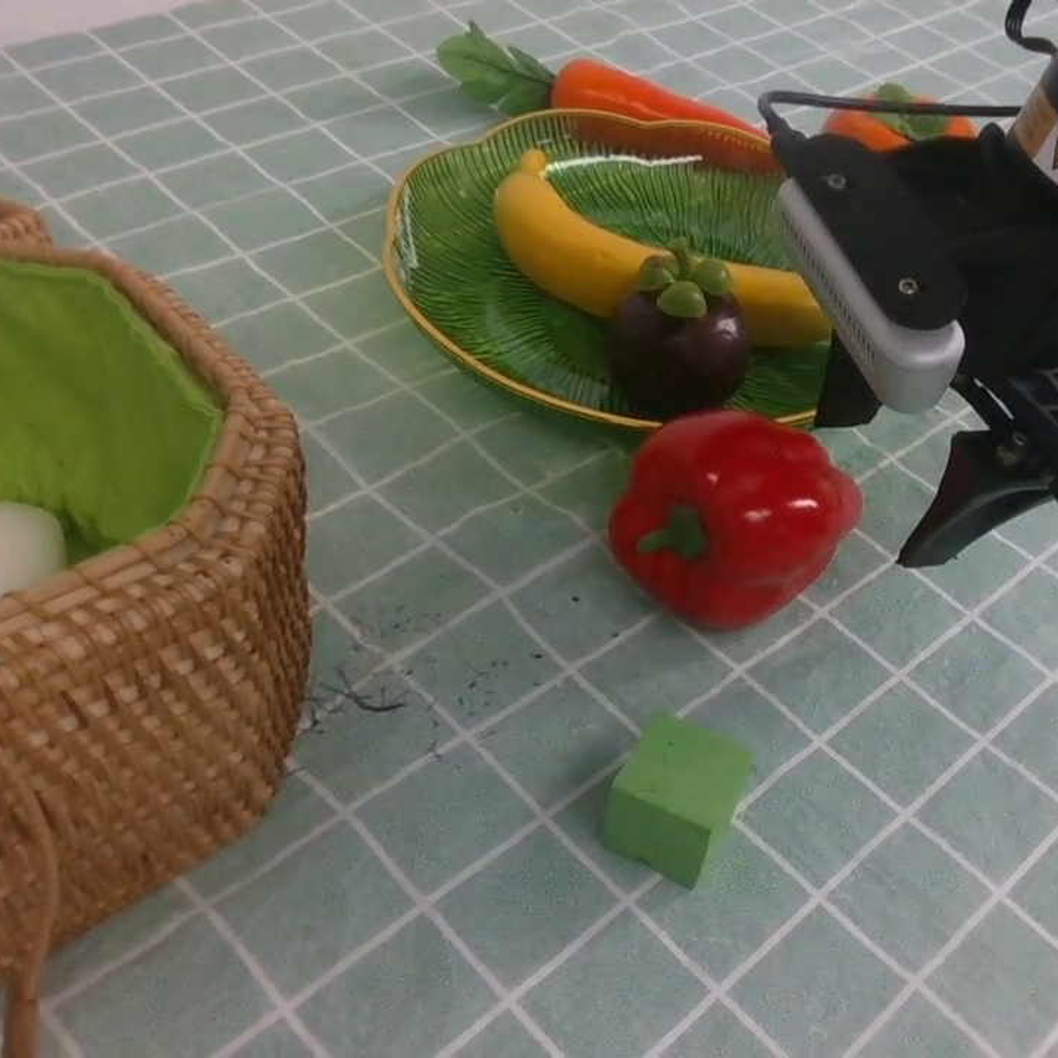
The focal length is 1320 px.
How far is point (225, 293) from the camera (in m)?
0.622
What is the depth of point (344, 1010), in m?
0.386
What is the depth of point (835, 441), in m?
0.610
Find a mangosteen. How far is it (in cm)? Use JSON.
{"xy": [681, 338], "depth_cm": 53.5}
